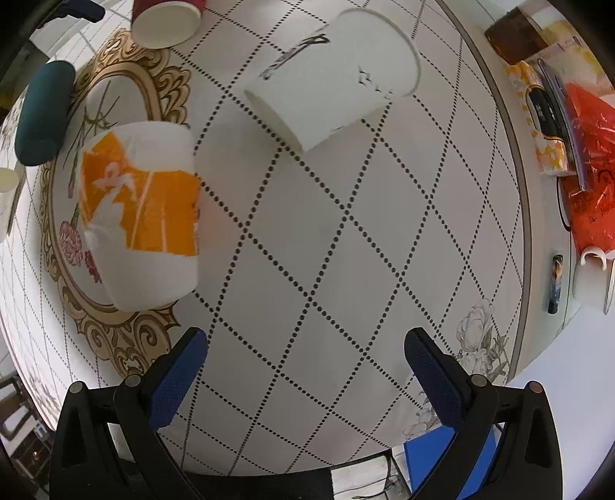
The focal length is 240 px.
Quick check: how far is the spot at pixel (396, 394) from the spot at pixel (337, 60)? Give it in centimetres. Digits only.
24.9

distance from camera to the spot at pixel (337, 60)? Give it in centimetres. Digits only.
8.2

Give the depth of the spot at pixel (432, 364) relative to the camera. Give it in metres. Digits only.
0.077

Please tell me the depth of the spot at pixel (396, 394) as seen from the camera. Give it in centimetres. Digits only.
18.2

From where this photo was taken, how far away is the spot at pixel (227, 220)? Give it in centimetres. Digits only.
15.0

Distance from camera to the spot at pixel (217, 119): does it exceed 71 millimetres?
yes

